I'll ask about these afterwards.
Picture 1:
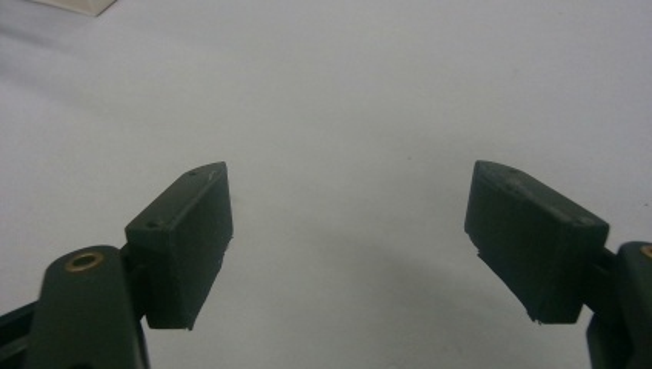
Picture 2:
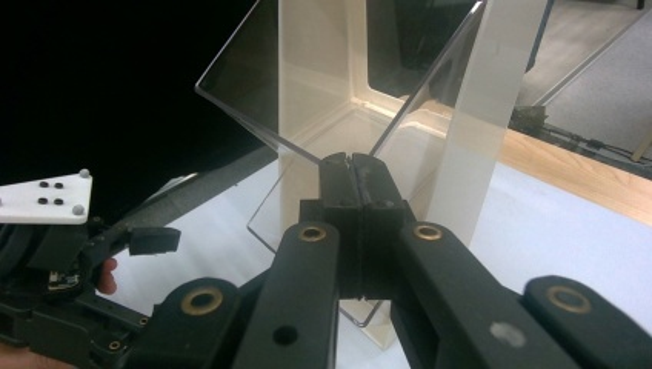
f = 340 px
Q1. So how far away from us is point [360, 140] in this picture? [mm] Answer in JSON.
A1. {"result_mm": 276}

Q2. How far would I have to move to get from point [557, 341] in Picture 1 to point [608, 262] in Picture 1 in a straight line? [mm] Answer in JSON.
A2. {"result_mm": 65}

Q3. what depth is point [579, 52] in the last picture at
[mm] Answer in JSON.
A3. {"result_mm": 2186}

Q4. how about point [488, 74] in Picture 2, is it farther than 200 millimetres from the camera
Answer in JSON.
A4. {"result": false}

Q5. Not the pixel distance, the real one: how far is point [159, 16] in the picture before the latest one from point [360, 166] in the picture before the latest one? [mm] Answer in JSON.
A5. {"result_mm": 204}

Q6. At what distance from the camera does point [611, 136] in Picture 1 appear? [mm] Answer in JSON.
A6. {"result_mm": 155}

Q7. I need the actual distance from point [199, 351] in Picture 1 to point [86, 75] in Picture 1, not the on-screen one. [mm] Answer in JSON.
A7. {"result_mm": 198}

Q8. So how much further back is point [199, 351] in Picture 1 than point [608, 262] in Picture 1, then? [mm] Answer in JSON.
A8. {"result_mm": 56}

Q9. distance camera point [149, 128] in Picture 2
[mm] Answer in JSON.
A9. {"result_mm": 1075}

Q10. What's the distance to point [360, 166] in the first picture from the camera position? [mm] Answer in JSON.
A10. {"result_mm": 159}

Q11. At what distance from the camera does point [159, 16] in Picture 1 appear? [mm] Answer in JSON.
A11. {"result_mm": 248}

